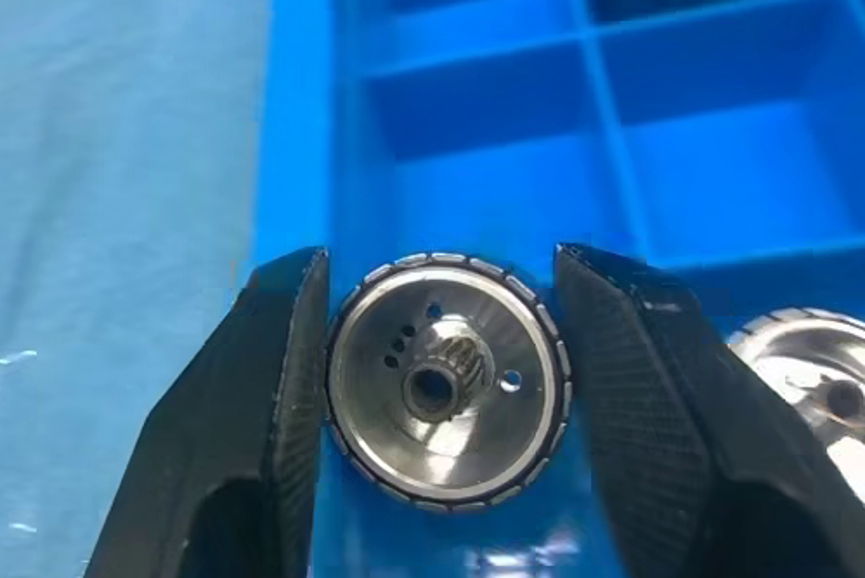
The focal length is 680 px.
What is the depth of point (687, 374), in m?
0.066
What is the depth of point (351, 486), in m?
0.112
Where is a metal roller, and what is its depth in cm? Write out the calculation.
Location: (448, 370)
Edge pixels: (449, 254), (449, 509)
Apparent size = 509 - 254 = 255 px
Physical size ≈ 3.8 cm
Distance = focal length × physical size / apparent size = 680 × 3.8 / 255 = 10.1 cm
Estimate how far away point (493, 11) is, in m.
0.197
